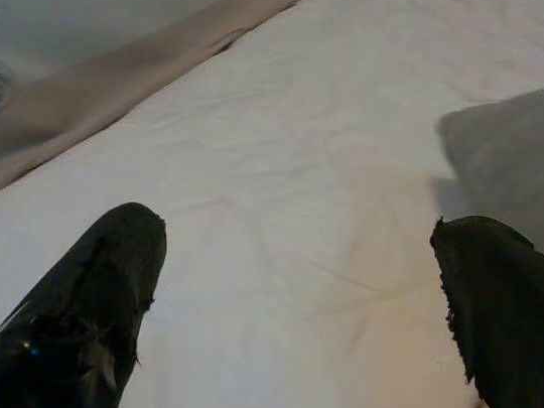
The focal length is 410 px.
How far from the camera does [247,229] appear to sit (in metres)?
0.342

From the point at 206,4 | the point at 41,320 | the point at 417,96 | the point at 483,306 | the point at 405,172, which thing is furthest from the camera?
the point at 206,4

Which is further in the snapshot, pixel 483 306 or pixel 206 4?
pixel 206 4

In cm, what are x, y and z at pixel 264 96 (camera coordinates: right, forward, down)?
(-1.1, 52.8, -13.8)

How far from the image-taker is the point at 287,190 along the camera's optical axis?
1.231ft

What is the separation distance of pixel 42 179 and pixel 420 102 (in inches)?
16.78

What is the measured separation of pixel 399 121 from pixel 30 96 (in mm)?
418

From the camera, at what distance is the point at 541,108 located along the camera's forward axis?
23.4 cm

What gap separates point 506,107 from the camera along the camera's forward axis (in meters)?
0.258

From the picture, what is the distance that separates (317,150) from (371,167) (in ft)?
0.198

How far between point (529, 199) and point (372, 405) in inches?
5.29

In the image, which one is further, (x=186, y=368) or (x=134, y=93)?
(x=134, y=93)

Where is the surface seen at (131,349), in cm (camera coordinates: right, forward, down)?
(-2.6, 7.7, 2.7)

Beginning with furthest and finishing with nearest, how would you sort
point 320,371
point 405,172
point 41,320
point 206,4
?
point 206,4
point 405,172
point 320,371
point 41,320

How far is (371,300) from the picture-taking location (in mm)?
277

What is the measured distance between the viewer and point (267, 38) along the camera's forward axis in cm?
70.2

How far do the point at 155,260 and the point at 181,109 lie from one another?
0.460m

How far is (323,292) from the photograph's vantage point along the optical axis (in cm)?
28.6

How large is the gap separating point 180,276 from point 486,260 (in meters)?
0.259

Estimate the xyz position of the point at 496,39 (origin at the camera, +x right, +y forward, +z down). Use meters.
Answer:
(0.318, 0.584, -0.233)

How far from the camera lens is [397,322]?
263 millimetres

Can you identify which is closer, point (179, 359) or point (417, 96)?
point (179, 359)

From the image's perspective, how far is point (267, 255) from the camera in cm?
31.8
